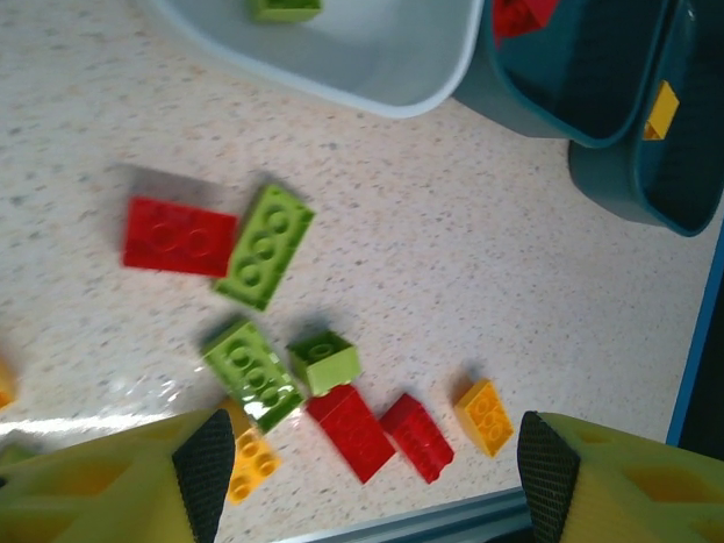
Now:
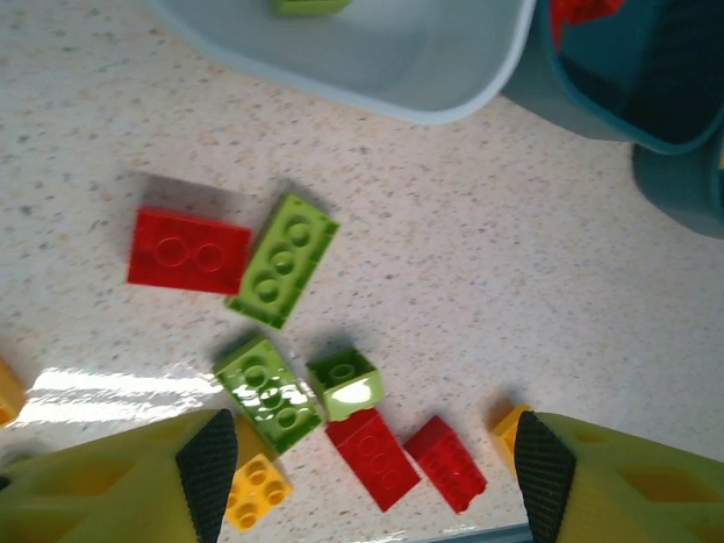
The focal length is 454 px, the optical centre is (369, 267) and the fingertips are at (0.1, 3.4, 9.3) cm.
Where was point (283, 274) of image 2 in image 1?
[264, 260]
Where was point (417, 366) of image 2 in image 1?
[387, 347]
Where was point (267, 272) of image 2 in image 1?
[250, 258]
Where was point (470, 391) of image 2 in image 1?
[434, 369]
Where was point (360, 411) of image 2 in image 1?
[339, 386]
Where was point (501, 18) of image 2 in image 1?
[452, 28]
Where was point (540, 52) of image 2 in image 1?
[485, 59]
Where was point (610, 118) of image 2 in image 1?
[546, 115]
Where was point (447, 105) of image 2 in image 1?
[412, 101]
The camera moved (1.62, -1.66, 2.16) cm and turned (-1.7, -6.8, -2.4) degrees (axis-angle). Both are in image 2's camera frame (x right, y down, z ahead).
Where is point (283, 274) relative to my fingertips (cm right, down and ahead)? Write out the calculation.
Match in image 1: (264, 260)
Lens distortion: small
With the camera's turn undone = (264, 260) rotated by (1.7, 6.8, 2.4) degrees = (320, 244)
Shift in x = 320 - 283 = 37 px
Pixels from centre = 320 - 369 = -49 px
Depth = (focal length * move right - pixels from centre * move ahead) / shift = (454 * 1.62 - (-49) * 2.16) / 37 = (735.48 - (-105.84)) / 37 = 841.32 / 37 = 22.7 cm
Right of the camera = (x - centre x) * depth / focal length = (283 - 369) * 22.7 / 454 = -4.3 cm
Down from the camera = (y - centre y) * depth / focal length = (274 - 267) * 22.7 / 454 = 0.4 cm
From the fingertips = (right, down, depth) - fingertips = (-4.3, 0.4, 22.7) - (0.1, 3.4, 9.3) = (-4.4, -3.0, 13.4) cm
Between the fingers? no
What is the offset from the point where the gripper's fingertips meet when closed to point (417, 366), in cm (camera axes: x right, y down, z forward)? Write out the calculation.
Match in image 1: (387, 347)
Lens distortion: small
With the camera's turn undone = (387, 347) rotated by (1.7, 6.8, 2.4) degrees = (438, 336)
Shift in y = 336 - 366 = -30 px
Pixels from centre = 336 - 267 = 69 px
Depth = (focal length * move down - pixels from centre * move ahead) / shift = (454 * (-1.66) - 69 * 2.16) / (-30) = (-753.64 - 149.04) / (-30) = -902.68 / (-30) = 30.1 cm
Right of the camera = (x - centre x) * depth / focal length = (417 - 369) * 30.1 / 454 = 3.2 cm
Down from the camera = (y - centre y) * depth / focal length = (366 - 267) * 30.1 / 454 = 6.6 cm
From the fingertips = (right, down, depth) - fingertips = (3.2, 6.6, 30.1) - (0.1, 3.4, 9.3) = (3.1, 3.2, 20.8) cm
Between the fingers? no
